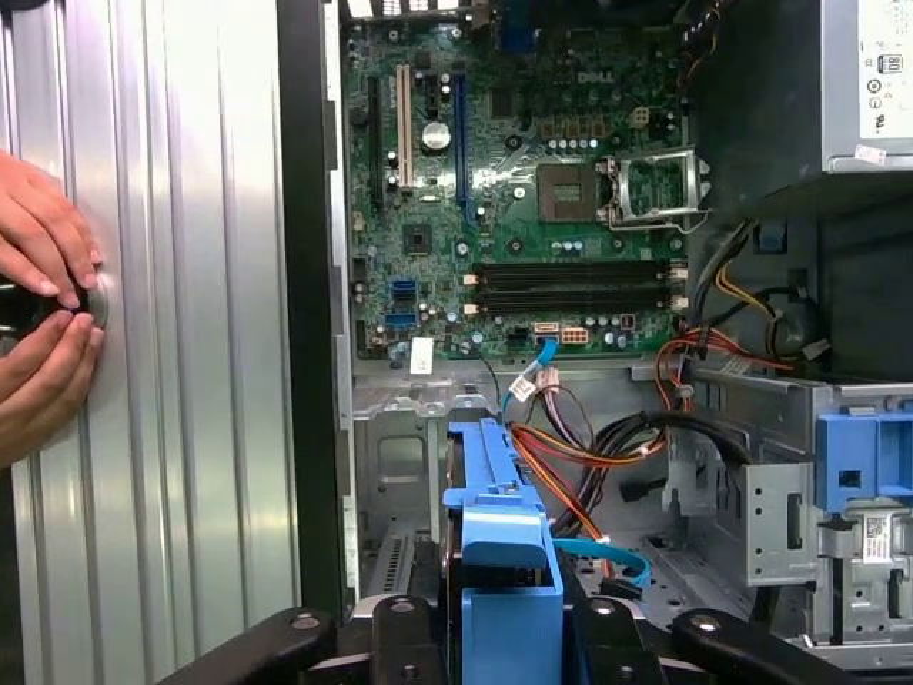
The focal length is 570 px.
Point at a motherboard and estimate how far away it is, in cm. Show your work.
Position in the image: (487, 134)
Edge pixels: (514, 36), (520, 356)
Span in pixels = sqrt((520 - 514)**2 + (356 - 36)**2) = 320 px
Actual span ~ 23.4 cm
Depth = focal length * actual span / span in pixels = 570 * 23.4 / 320 = 41.7 cm
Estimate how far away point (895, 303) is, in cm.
35.4
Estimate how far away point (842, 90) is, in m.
0.273
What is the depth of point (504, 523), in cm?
12.1
